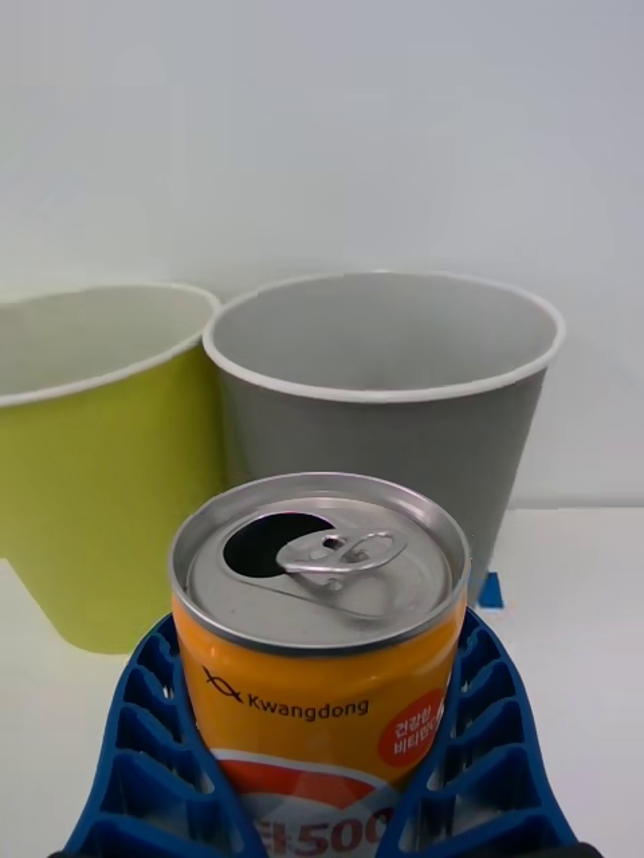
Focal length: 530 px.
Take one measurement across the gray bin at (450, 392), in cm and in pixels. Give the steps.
Actual size ≈ 18.4 cm
Opposite edges: (207, 350), (521, 454)
Size in pixels = √((521 - 207)² + (454 - 350)²) = 331 px
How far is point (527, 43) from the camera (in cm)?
32.3
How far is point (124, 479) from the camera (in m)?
0.31
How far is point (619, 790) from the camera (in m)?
0.29
